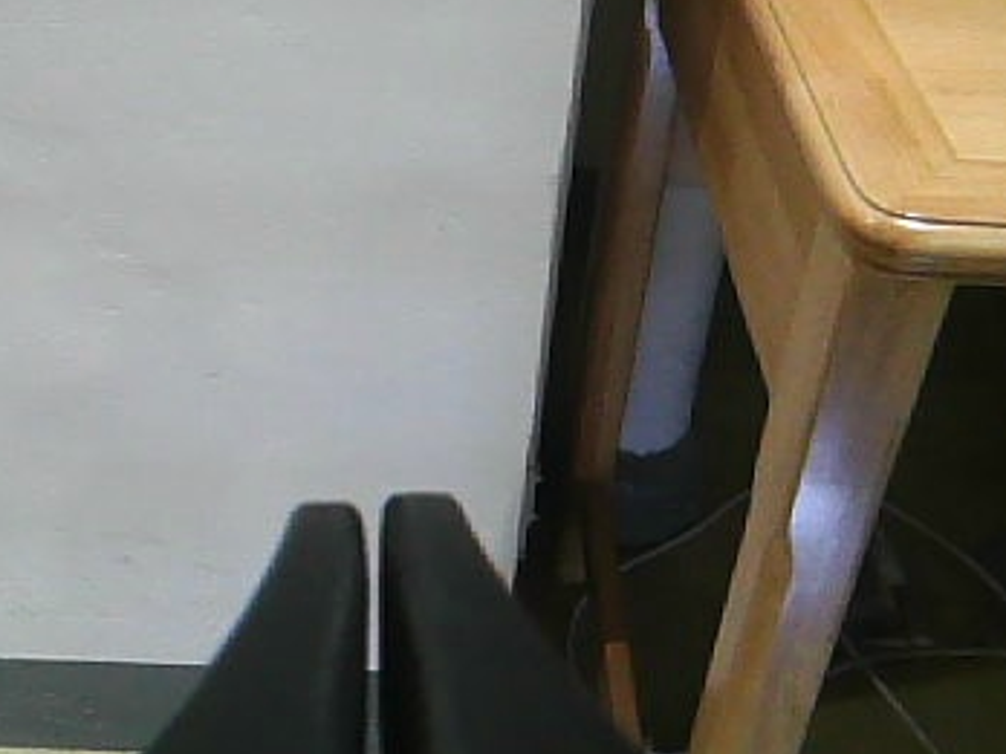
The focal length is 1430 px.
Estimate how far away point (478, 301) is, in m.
0.883
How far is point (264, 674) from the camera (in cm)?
8.9
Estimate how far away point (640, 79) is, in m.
0.987
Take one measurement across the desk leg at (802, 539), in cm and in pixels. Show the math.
Physical size ≈ 4.9 cm
Opposite edges: (747, 522), (860, 558)
Size in pixels = √((860 − 747)² + (558 − 522)²) = 119 px
